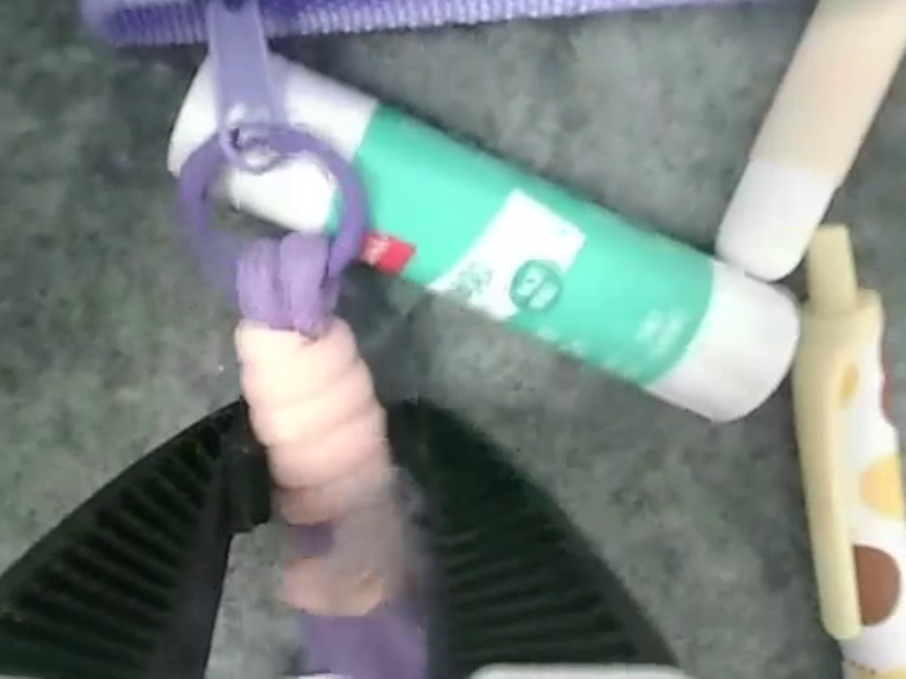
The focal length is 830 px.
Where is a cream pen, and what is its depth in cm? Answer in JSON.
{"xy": [830, 67], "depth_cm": 11.4}
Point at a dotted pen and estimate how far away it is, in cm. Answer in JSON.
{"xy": [856, 475], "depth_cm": 11.9}
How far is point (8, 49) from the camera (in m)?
0.12
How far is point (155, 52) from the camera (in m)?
0.12
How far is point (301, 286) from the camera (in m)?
0.10
